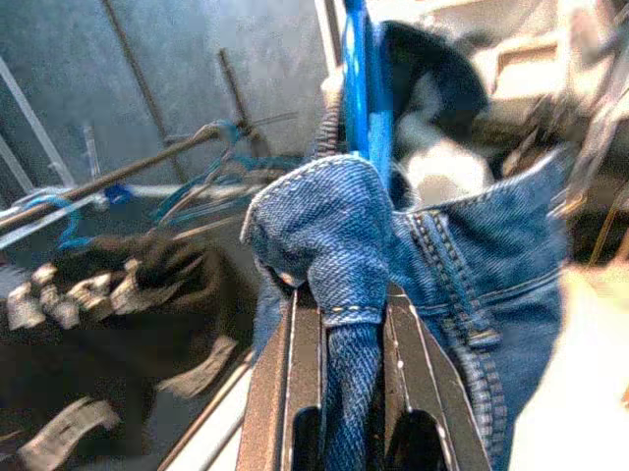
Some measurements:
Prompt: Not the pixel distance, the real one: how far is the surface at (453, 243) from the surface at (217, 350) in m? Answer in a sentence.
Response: From the surface at (453, 243) to the surface at (217, 350) it is 0.495 m.

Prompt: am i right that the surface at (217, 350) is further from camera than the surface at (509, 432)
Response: Yes.

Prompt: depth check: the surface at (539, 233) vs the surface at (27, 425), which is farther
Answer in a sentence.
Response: Checking the surface at (539, 233) against the surface at (27, 425), the farther from the camera turns out to be the surface at (27, 425).

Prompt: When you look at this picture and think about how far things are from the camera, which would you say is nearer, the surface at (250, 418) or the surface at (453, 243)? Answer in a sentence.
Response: Between the surface at (250, 418) and the surface at (453, 243), the lens is nearest to the surface at (250, 418).

